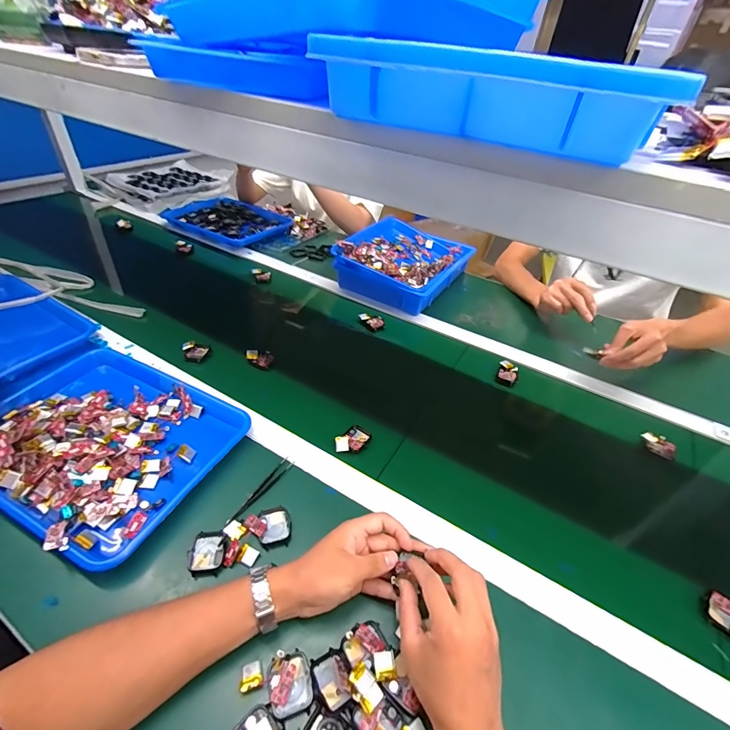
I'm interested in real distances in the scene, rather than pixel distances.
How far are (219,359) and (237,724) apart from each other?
50.2 cm

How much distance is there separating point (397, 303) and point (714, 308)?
2.102 ft

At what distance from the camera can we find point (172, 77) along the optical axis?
33.7 centimetres

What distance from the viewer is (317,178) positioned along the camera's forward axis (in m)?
0.323

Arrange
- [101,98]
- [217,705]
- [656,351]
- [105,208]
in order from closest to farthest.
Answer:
[217,705], [101,98], [656,351], [105,208]

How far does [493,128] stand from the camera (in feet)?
0.753

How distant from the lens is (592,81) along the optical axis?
19.2 cm

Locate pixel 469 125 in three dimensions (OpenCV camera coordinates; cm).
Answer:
(6.5, -14.8, 23.3)

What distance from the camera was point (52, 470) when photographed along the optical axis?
0.452 metres

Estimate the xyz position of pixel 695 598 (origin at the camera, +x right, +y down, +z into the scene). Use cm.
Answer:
(38.5, 27.2, 43.8)

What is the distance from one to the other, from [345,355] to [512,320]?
579mm

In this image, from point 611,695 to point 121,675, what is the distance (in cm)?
44.0

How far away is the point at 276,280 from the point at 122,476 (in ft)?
2.462

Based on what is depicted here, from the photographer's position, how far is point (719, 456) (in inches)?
26.35

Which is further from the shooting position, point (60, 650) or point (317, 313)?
point (317, 313)

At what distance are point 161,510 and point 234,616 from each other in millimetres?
164

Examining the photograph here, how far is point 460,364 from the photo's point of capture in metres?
0.730

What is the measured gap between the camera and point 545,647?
1.270ft

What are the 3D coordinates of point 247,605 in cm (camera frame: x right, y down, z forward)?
(-10.8, 22.1, 34.6)

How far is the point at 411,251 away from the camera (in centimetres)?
97.0

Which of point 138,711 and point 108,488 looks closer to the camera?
point 138,711

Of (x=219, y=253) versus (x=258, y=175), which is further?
(x=258, y=175)

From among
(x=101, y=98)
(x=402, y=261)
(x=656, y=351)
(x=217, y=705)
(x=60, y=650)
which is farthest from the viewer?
(x=402, y=261)
